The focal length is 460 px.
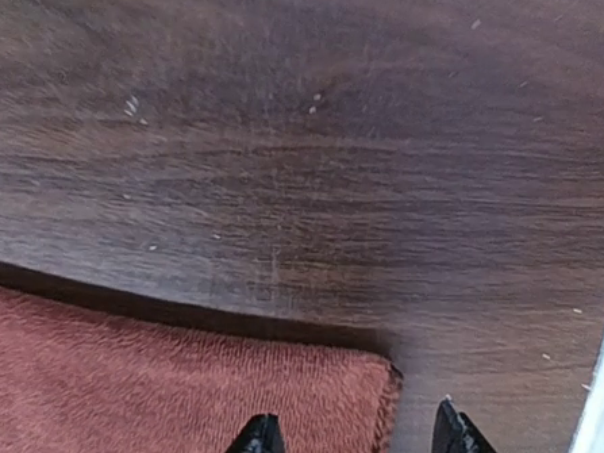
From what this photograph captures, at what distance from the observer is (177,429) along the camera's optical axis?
0.451ft

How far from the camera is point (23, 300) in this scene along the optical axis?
129mm

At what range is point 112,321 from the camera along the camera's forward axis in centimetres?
13.1

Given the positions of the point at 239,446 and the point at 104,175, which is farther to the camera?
the point at 104,175

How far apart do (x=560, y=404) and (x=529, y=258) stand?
6.1 centimetres

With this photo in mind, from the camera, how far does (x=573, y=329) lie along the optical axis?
13.6cm

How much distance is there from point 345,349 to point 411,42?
0.301 ft

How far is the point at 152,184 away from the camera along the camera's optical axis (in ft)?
0.41

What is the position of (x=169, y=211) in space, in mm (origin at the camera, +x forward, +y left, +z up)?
(126, 37, 4)

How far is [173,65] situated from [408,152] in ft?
0.23

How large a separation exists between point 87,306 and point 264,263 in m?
0.06

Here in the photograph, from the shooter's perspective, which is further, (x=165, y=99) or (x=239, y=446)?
(x=165, y=99)

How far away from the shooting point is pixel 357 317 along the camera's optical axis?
0.13m

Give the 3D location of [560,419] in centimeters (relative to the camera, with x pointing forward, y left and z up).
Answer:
(14.2, -9.4, -7.5)

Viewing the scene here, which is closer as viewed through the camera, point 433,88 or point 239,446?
point 239,446

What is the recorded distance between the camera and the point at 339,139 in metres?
0.12

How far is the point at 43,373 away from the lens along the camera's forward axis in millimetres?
134

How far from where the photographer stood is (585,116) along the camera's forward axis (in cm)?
12.4

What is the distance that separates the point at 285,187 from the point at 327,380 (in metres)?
0.06

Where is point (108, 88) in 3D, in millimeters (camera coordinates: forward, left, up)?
(120, 56, 38)

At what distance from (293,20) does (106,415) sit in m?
0.14
